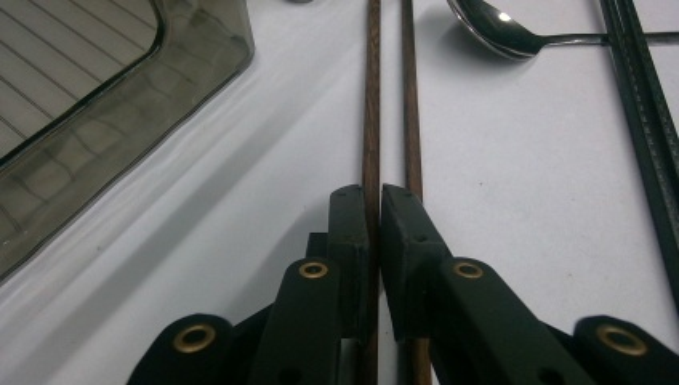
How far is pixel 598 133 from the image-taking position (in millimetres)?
136

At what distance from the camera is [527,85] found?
143 mm

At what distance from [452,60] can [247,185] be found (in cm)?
9.9

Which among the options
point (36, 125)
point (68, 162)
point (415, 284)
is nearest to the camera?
point (415, 284)

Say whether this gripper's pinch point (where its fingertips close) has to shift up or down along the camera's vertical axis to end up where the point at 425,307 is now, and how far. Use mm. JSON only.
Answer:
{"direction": "down", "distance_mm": 17}

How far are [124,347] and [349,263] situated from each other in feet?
0.238

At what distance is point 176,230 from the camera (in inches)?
4.38

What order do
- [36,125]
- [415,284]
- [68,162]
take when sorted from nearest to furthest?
[415,284] → [68,162] → [36,125]

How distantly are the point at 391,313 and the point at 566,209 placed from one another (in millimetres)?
82

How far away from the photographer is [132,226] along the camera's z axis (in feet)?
0.364

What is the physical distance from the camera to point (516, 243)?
11.6cm

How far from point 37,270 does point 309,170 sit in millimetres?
88

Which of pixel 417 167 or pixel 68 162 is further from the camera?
pixel 417 167

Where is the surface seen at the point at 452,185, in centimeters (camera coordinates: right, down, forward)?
(4.0, -0.3, 12.3)

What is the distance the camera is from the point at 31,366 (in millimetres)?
94

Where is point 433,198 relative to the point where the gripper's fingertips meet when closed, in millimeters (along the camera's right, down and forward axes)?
(23, -5, 7)

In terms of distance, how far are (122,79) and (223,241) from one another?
54 millimetres

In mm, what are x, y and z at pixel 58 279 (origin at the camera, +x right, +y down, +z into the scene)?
(-84, 26, 103)

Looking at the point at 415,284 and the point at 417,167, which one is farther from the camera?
the point at 417,167

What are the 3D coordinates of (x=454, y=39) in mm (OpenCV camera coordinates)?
(50, -67, 151)

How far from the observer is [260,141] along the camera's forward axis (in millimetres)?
126

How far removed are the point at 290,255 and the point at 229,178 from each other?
1.36 inches

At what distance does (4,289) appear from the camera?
101 millimetres

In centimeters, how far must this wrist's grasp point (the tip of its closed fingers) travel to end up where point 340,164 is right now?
2.2

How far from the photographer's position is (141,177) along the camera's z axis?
4.64 inches

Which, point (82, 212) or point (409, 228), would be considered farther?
point (82, 212)

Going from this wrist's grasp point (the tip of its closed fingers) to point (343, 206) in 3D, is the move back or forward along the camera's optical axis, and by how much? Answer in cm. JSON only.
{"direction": "back", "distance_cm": 2.5}
